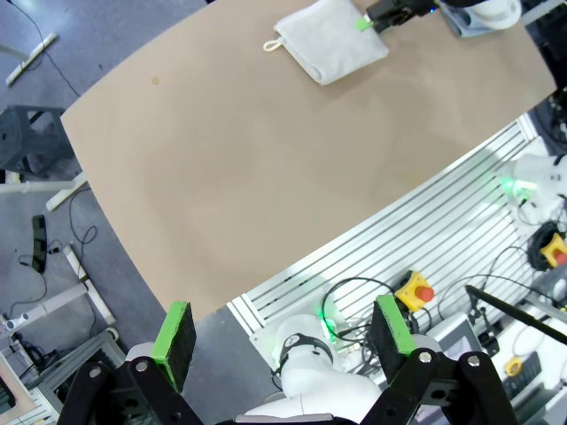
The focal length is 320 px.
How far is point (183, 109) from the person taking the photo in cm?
63.5

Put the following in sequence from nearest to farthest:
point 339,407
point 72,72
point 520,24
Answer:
point 339,407 < point 520,24 < point 72,72

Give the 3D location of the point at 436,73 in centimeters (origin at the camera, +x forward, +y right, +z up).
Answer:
(62.0, 34.8, 32.8)

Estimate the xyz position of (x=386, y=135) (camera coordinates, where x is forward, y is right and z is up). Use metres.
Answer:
(0.636, 0.218, 0.173)

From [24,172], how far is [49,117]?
0.39 m

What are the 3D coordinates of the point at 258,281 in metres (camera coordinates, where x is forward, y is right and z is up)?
(0.667, -0.051, -0.132)

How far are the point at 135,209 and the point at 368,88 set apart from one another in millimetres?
567

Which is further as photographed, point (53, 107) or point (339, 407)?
point (53, 107)

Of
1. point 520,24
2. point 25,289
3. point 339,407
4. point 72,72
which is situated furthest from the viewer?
point 25,289

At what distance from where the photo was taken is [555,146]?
778 millimetres

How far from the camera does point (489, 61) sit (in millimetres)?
613

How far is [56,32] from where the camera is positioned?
145.9 centimetres

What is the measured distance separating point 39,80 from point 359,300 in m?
2.18

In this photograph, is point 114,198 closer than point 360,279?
Yes

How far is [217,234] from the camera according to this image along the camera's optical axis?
659 mm

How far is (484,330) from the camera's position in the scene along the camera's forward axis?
2.605ft

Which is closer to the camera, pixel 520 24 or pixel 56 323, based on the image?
pixel 520 24

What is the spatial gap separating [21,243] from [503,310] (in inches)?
95.22

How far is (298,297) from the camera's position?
81.3 cm

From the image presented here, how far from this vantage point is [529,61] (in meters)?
0.61

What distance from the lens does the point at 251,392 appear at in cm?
166.0

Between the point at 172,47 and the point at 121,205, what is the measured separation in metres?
0.37

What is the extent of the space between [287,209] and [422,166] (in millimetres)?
305
